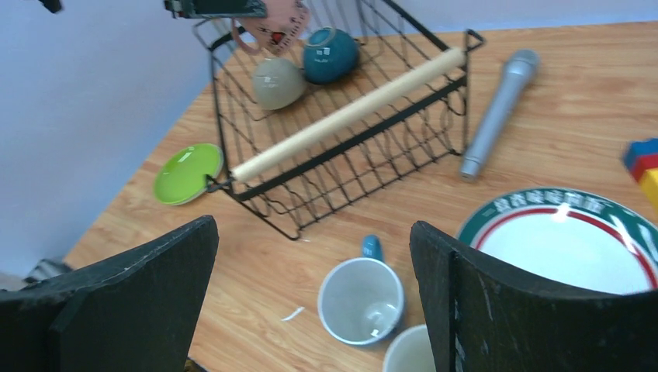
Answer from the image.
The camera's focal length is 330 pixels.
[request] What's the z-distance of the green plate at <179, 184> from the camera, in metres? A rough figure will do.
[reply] That's 0.68 m.
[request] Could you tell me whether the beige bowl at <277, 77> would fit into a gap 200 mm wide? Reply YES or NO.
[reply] YES
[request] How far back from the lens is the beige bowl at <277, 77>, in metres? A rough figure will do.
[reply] It's about 0.64 m away.
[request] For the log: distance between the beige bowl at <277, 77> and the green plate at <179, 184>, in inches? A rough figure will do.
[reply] It comes to 12 in.
